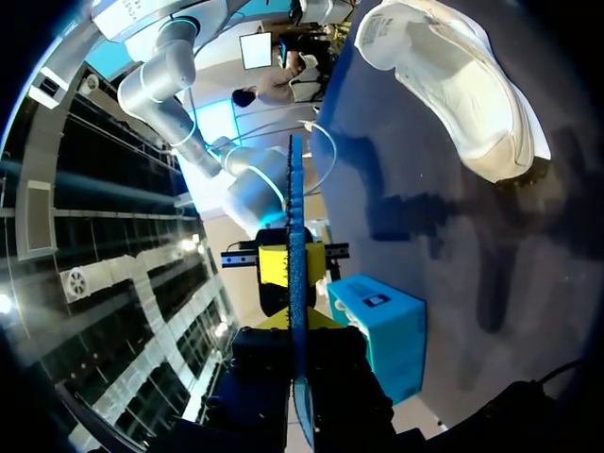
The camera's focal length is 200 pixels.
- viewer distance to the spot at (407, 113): 26.6 centimeters
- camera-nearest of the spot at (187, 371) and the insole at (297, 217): the insole at (297, 217)
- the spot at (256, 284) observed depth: 250.4 centimeters
